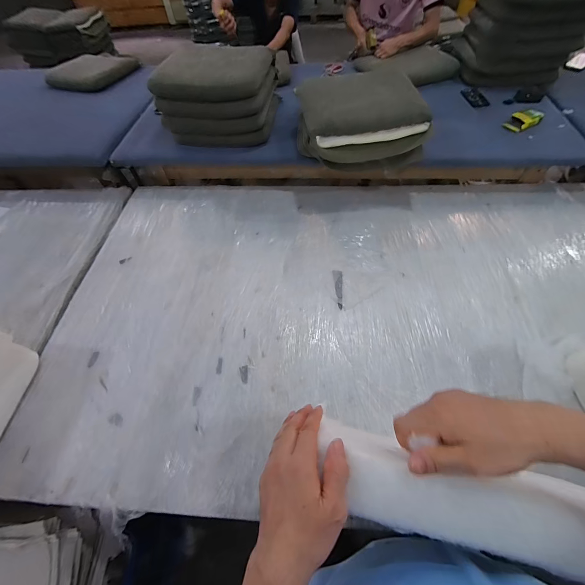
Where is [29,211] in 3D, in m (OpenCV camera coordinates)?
(-1.151, -0.355, 1.236)

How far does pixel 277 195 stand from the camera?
123.2 cm

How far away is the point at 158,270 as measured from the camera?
1043 mm

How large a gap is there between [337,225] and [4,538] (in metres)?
1.32

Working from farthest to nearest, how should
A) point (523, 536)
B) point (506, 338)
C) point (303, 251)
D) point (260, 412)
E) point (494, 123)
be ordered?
1. point (494, 123)
2. point (303, 251)
3. point (506, 338)
4. point (260, 412)
5. point (523, 536)

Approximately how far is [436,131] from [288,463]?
1.55 m

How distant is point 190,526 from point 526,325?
4.603ft

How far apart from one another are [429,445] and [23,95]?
240.1cm

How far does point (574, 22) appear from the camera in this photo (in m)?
1.18

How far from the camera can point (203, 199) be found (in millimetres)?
1237

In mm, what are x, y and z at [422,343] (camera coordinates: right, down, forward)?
(388, 152, 844)

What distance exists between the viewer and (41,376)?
2.755 feet

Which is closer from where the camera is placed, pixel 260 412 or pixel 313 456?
pixel 313 456

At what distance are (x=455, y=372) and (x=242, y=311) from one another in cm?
66.0

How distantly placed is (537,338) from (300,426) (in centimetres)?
86.1

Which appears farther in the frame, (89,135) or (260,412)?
(89,135)

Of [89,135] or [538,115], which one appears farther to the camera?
[89,135]

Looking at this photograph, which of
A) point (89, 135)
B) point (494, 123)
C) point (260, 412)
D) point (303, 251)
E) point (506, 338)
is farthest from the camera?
point (89, 135)

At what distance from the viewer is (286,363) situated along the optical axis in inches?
32.92

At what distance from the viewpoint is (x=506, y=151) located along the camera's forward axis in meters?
1.21

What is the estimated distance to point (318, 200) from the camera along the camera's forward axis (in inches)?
48.05

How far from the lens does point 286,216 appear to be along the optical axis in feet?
3.84

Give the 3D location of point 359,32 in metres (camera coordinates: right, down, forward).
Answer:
(0.383, -1.486, 1.609)
